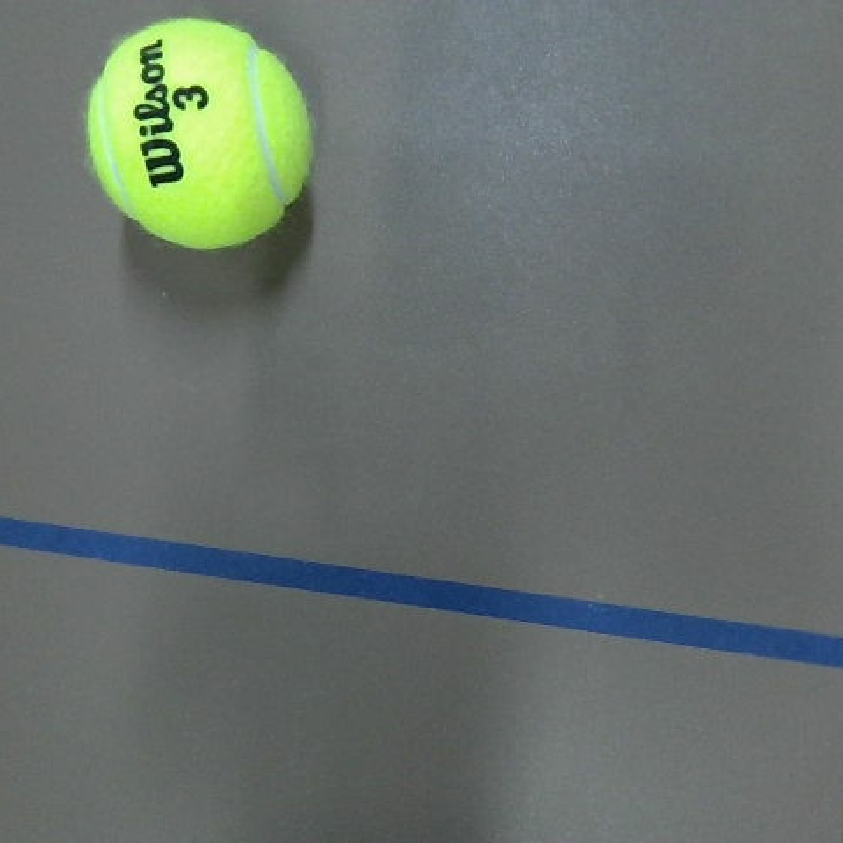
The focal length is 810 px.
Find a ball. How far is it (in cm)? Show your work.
Pixel: (199, 122)
Opposite edges: (132, 218), (261, 50)
Apparent span = √((261 − 132)² + (218 − 50)²) = 212 px
True span ≈ 6.4 cm
Depth = focal length × true span ÷ apparent span = 810 × 6.4 ÷ 212 = 24.5 cm
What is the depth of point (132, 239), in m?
0.296
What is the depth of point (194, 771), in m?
0.283
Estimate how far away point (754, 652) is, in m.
0.270
